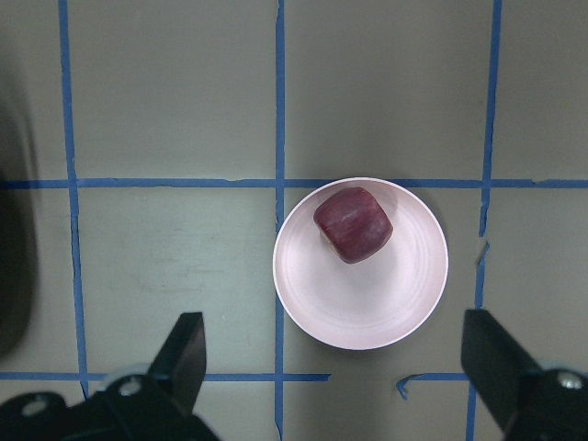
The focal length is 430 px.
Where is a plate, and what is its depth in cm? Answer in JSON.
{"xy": [362, 305], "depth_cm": 51.1}
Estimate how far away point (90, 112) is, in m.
0.482
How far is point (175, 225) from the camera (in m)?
0.500
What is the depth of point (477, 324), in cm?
13.4
